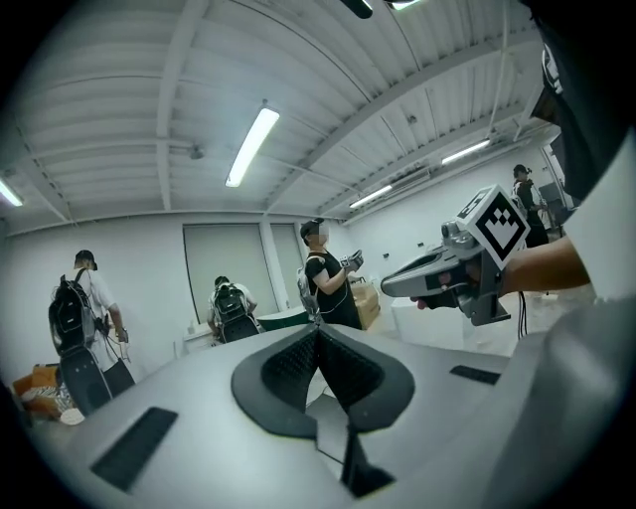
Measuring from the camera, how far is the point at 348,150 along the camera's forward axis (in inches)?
85.10

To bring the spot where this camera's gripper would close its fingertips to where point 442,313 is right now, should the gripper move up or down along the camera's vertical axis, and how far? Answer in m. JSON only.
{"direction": "down", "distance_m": 0.559}

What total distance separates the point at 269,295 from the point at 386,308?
249.4 cm

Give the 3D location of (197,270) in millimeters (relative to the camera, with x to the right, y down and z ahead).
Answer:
(-2062, 321, 2188)

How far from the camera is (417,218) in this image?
381.3 cm

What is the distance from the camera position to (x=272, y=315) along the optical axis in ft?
8.052

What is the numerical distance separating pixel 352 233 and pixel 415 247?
215.0 cm

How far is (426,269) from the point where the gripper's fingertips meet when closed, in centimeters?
14.1

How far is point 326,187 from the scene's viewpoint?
10.445 ft

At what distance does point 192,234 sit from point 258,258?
1386 mm

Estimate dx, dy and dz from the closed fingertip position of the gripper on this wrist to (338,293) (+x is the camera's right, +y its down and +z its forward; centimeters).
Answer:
(18.2, 30.8, 116.3)

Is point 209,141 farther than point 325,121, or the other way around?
point 325,121

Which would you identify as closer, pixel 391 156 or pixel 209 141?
pixel 209 141

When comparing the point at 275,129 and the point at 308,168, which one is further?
the point at 308,168

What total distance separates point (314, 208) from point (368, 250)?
7.489 ft

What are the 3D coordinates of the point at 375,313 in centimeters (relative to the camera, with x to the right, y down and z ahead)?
(113.3, 118.9, 267.9)

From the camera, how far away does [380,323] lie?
2.417m

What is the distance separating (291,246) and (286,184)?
62.50 inches

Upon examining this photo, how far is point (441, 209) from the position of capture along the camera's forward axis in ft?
10.983

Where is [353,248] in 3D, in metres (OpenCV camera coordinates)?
(1.293, -0.154, 5.192)

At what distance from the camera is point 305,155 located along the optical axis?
2.066 m

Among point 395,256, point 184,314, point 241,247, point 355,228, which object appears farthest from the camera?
point 355,228

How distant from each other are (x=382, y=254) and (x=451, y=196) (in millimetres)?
2678

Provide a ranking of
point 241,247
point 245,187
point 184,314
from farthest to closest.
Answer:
point 241,247 → point 245,187 → point 184,314

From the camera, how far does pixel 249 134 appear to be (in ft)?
3.669

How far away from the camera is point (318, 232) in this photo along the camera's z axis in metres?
1.303

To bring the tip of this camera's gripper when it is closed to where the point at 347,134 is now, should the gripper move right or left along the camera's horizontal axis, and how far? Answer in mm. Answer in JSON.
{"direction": "right", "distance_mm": 385}
